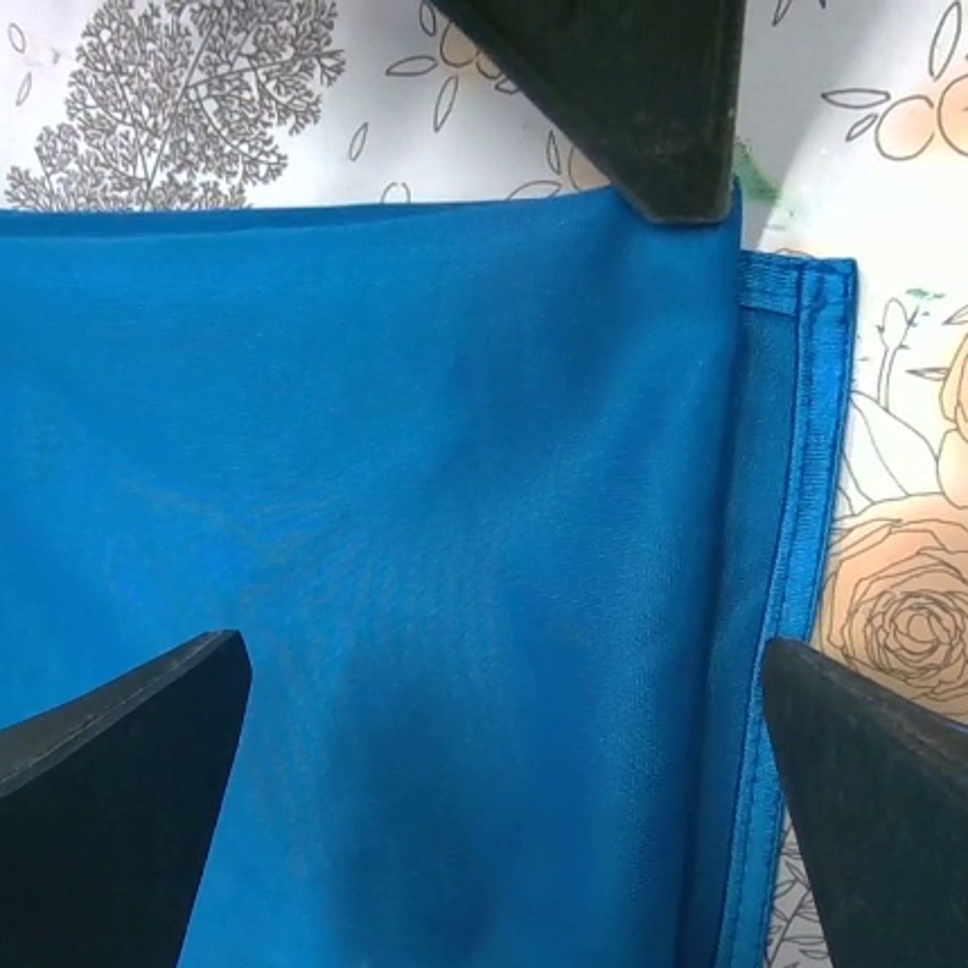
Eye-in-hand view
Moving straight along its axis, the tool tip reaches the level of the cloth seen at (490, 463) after 3.6 centimetres.
